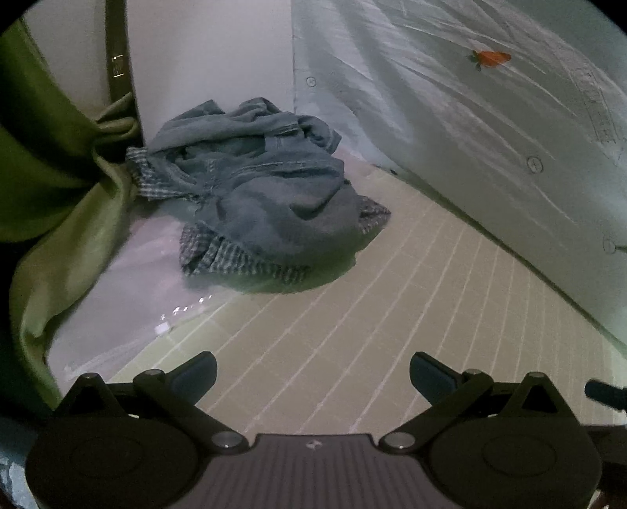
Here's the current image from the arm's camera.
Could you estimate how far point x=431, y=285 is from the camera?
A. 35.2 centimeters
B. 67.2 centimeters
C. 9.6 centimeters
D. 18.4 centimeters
A. 35.2 centimeters
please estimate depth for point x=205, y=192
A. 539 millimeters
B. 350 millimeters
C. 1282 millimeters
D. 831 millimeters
B. 350 millimeters
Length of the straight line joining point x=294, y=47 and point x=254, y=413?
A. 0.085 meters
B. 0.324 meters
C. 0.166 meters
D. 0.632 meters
D. 0.632 meters
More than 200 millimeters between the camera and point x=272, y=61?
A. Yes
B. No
A. Yes
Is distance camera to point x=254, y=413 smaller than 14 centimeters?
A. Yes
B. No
B. No
